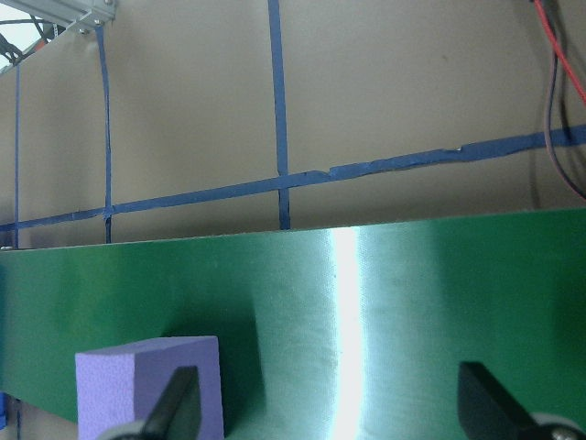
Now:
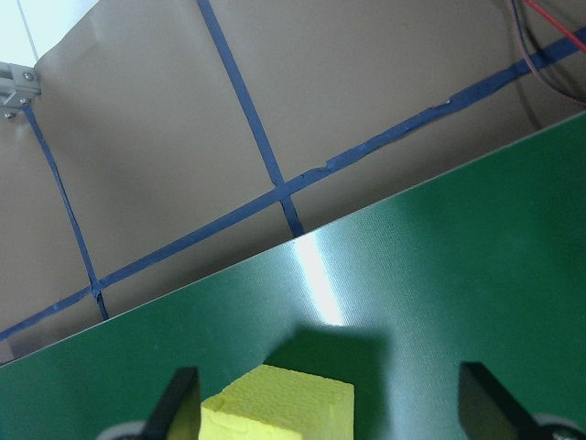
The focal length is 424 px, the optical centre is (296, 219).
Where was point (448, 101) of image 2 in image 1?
[459, 148]
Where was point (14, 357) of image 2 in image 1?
[30, 246]
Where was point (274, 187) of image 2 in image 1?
[277, 175]
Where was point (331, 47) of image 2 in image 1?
[370, 58]
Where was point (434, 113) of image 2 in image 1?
[442, 156]
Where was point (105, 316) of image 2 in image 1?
[108, 239]
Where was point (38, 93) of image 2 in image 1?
[112, 19]
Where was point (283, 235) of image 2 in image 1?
[272, 223]
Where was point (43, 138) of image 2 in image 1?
[105, 62]
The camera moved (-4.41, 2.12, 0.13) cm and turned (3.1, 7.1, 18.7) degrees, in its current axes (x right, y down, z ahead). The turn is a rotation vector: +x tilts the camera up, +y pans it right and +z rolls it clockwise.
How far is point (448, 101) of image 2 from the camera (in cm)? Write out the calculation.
Same point in image 1: (459, 148)
Lens distortion: small
Corrected for the turn = (459, 148) rotated by (-3.1, -7.1, -18.7) degrees = (375, 135)
Shift in x = 375 − 448 = -73 px
Pixels from centre = 375 − 296 = 79 px
Depth = (focal length × move right − pixels from centre × move ahead) / shift = (424 × (-4.41) − 79 × 0.13) / (-73) = (-1869.84 − 10.27) / (-73) = -1880.11 / (-73) = 25.8 cm
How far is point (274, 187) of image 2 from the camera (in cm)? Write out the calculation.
Same point in image 1: (277, 175)
Lens distortion: small
Corrected for the turn = (277, 175) rotated by (-3.1, -7.1, -18.7) degrees = (215, 214)
Shift in x = 215 − 274 = -59 px
Pixels from centre = 215 − 296 = -81 px
Depth = (focal length × move right − pixels from centre × move ahead) / shift = (424 × (-4.41) − (-81) × 0.13) / (-59) = (-1869.84 − (-10.53)) / (-59) = -1859.31 / (-59) = 31.5 cm
